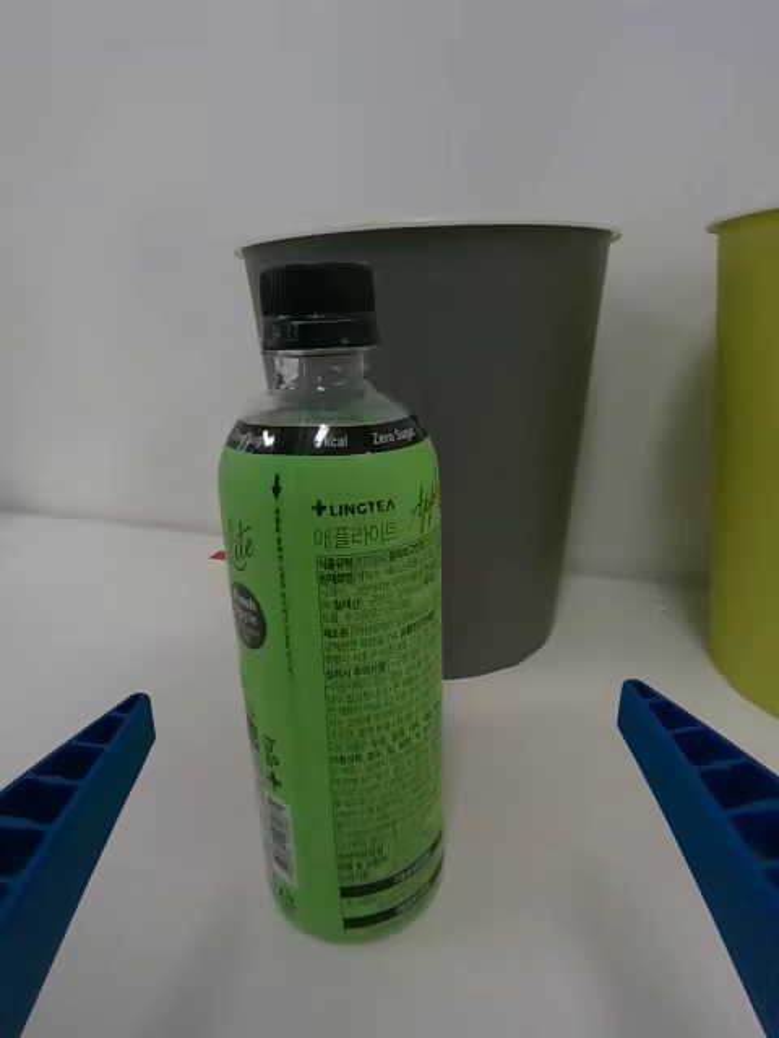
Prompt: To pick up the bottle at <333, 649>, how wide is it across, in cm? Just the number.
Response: 5.9

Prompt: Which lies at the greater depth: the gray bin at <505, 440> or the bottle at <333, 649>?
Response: gray bin

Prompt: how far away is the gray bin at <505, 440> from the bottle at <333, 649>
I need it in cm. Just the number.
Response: 17.1

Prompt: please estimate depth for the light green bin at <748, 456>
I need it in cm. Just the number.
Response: 29.0

